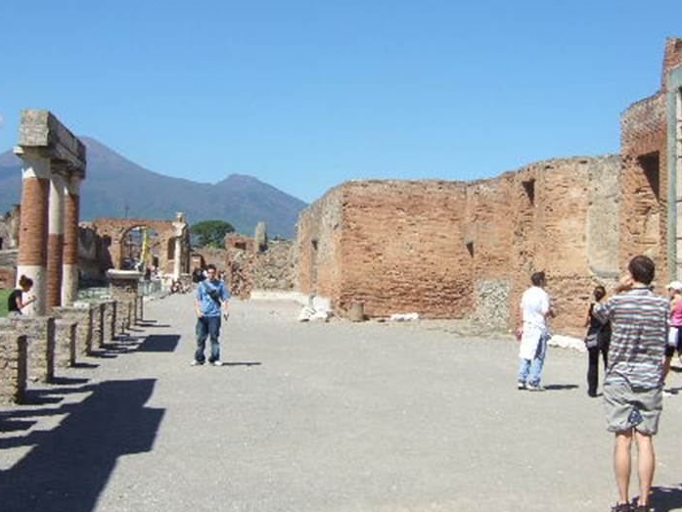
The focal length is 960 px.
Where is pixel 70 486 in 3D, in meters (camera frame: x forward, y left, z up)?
(7.24, 2.00, -1.70)

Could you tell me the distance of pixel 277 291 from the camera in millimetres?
48952

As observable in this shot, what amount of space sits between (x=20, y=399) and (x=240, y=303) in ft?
108

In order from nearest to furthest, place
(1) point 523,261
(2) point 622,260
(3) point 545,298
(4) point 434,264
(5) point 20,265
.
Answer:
(3) point 545,298, (5) point 20,265, (2) point 622,260, (1) point 523,261, (4) point 434,264

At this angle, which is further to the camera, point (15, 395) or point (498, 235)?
point (498, 235)

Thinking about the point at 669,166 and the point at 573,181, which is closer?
the point at 669,166

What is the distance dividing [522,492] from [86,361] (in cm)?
1054

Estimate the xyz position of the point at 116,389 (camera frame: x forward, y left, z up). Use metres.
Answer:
(12.67, 2.92, -1.73)

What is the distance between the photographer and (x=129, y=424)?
992 cm

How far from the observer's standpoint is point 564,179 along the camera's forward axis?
22837mm

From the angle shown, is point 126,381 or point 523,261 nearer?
point 126,381

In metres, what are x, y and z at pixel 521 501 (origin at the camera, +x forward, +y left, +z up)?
(6.73, -1.27, -1.72)

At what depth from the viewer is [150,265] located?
71.6 meters

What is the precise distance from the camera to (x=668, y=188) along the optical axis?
18027 mm

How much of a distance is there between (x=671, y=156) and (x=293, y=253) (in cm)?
3195

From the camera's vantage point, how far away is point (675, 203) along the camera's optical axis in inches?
699

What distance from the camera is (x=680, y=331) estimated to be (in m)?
13.8

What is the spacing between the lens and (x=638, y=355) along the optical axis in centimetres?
644

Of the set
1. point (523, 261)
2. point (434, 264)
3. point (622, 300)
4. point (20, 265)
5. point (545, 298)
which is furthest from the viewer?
point (434, 264)

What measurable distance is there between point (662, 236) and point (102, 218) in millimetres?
57428

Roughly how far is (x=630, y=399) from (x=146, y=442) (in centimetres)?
455

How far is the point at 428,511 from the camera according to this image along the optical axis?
21.3ft

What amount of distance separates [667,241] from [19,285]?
11.6 metres
